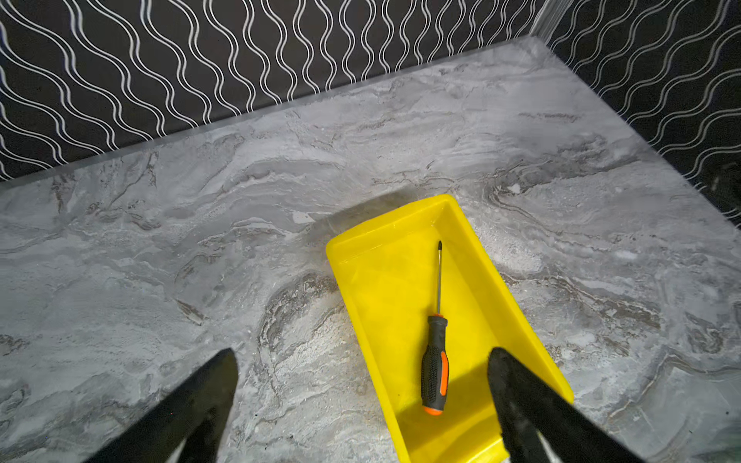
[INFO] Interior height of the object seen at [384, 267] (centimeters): 7 centimeters
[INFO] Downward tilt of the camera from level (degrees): 66 degrees
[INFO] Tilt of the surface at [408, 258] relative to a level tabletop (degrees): 3 degrees
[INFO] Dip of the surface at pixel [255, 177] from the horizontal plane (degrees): 0 degrees
